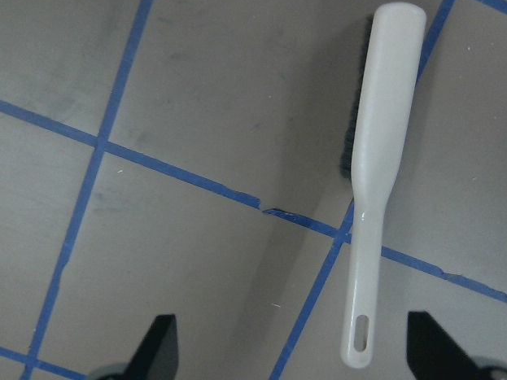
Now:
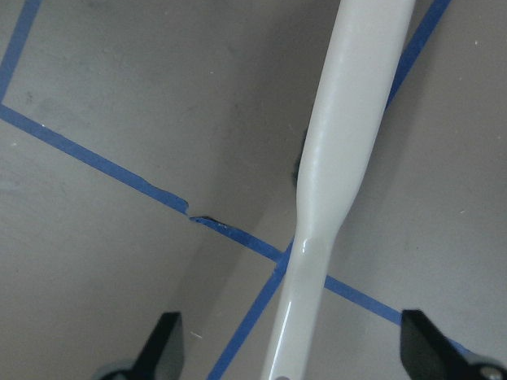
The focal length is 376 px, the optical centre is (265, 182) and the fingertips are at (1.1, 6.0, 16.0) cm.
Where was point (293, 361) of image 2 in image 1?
[368, 302]
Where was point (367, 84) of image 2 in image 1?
[396, 93]
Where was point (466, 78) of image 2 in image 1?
[464, 76]
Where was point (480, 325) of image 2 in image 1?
[499, 267]
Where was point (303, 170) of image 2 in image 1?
[355, 160]
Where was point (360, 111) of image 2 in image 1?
[394, 113]
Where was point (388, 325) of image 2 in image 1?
[427, 277]
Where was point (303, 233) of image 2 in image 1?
[361, 207]
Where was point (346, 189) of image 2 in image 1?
[388, 171]
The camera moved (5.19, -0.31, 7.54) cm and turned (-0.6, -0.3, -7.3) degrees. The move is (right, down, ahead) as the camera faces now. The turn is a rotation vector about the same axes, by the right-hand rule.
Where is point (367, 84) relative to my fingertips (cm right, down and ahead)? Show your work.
Match in image 1: (396, 93)
Lens distortion: small
Without the rotation = (396, 93) rotated by (0.6, 0.3, 7.3) degrees = (409, 106)
Parallax in x = 409 - 367 = 42 px
Pixels from centre = 409 - 265 = 144 px
Depth = (focal length * move right - pixels from centre * move ahead) / parallax = (376 * 5.19 - 144 * 7.54) / 42 = (1951.44 - 1085.76) / 42 = 865.68 / 42 = 20.6 cm
Right of the camera = (x - centre x) * depth / focal length = (367 - 265) * 20.6 / 376 = 5.6 cm
Down from the camera = (y - centre y) * depth / focal length = (84 - 182) * 20.6 / 376 = -5.4 cm
Offset = (right, down, depth) - fingertips = (5.6, -5.4, 20.6) - (1.1, 6.0, 16.0) = (4.5, -11.4, 4.6) cm
Between the fingers? no
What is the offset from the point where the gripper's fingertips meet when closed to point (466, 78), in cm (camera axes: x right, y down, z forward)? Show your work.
Match in image 1: (464, 76)
Lens distortion: small
Without the rotation = (464, 76) rotated by (0.6, 0.3, 7.3) degrees = (479, 98)
Parallax in y = 98 - 78 = 20 px
Pixels from centre = 98 - 182 = -84 px
Depth = (focal length * move down - pixels from centre * move ahead) / parallax = (376 * (-0.31) - (-84) * 7.54) / 20 = (-116.56 - (-633.36)) / 20 = 516.8 / 20 = 25.8 cm
Right of the camera = (x - centre x) * depth / focal length = (466 - 265) * 25.8 / 376 = 13.8 cm
Down from the camera = (y - centre y) * depth / focal length = (78 - 182) * 25.8 / 376 = -7.1 cm
Offset = (right, down, depth) - fingertips = (13.8, -7.1, 25.8) - (1.1, 6.0, 16.0) = (12.7, -13.1, 9.8) cm
Between the fingers? no
